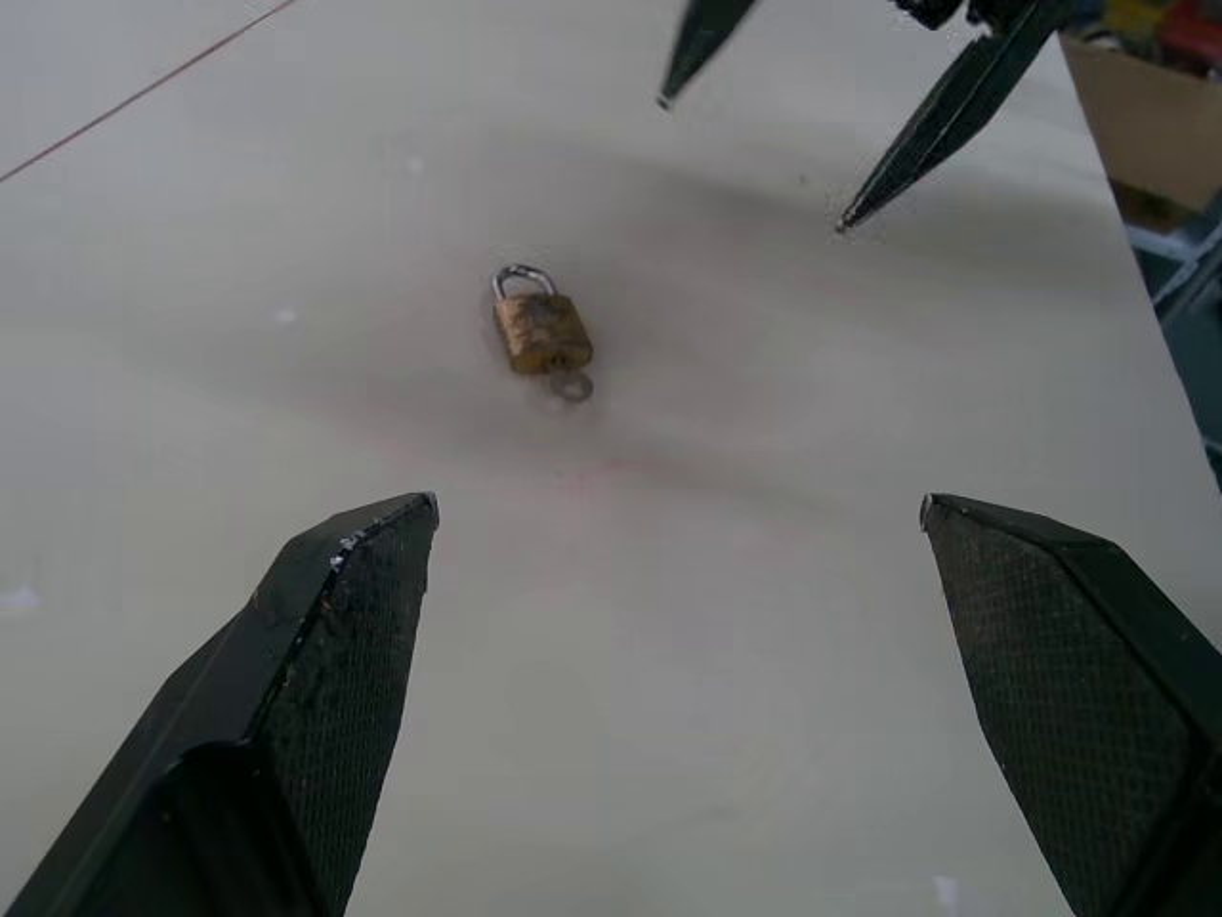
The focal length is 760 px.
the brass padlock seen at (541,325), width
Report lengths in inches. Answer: 0.9 in
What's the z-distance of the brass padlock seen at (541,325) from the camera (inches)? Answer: 8.3 in
